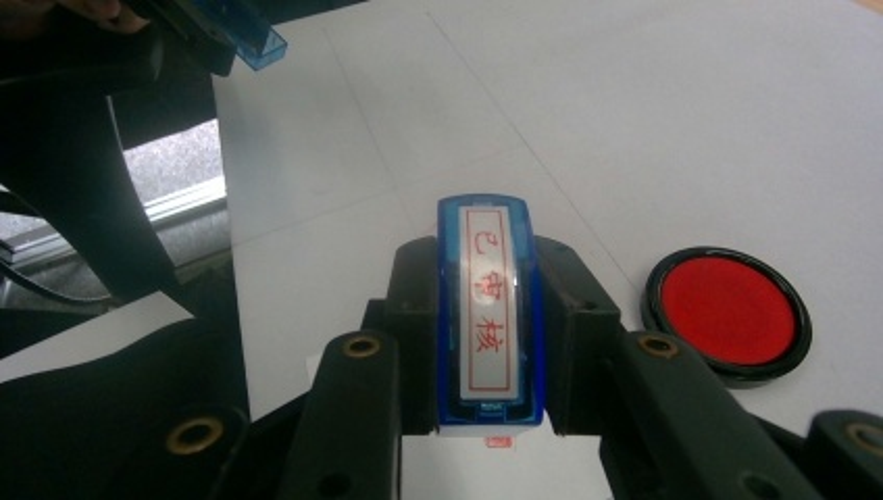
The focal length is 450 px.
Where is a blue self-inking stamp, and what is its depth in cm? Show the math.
Pixel: (488, 273)
Edges: (490, 194), (490, 432)
Apparent size = 432 - 194 = 238 px
True size: about 5.0 cm
Depth = focal length * true size / apparent size = 450 * 5.0 / 238 = 9.5 cm
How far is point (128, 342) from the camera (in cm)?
27.3
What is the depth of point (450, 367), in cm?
8.6
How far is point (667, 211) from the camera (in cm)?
25.8
